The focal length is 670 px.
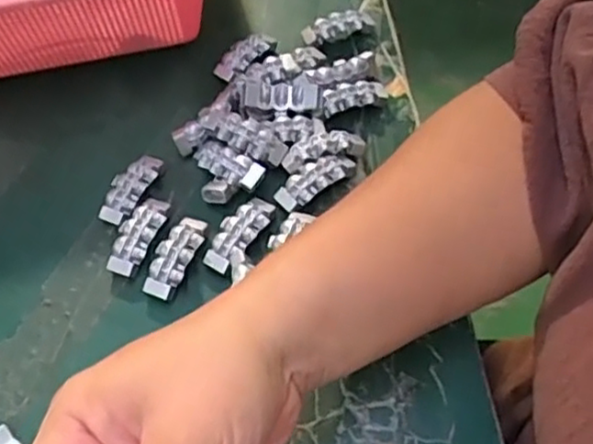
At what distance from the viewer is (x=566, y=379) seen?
0.842 feet

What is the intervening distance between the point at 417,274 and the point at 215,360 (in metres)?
0.10

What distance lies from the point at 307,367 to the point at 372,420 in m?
0.07

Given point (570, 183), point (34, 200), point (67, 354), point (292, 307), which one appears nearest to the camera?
point (292, 307)

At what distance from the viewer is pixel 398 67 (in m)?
0.43

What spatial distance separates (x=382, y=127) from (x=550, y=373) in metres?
0.18

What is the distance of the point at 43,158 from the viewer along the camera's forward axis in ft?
1.34

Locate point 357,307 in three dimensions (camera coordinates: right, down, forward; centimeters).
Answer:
(2.4, 3.3, 26.9)

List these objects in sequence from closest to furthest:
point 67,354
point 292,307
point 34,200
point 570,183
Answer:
1. point 292,307
2. point 570,183
3. point 67,354
4. point 34,200

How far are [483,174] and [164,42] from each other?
24.2cm

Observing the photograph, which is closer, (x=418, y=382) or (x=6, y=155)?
(x=418, y=382)

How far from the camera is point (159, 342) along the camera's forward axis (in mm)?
235

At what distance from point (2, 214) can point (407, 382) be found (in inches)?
9.71

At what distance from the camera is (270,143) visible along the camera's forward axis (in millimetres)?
379

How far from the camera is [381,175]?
30.7cm

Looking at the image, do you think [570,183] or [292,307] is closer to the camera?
[292,307]

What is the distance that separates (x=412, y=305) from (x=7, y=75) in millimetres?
313

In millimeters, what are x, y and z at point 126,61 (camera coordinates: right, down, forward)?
(-117, -110, 448)

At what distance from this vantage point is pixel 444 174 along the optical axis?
0.971 feet

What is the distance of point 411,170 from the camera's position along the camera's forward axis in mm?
299

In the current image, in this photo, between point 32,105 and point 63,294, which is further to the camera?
point 32,105

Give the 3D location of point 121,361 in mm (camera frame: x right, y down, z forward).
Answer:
(-60, 48, 230)

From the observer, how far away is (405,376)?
0.32 meters
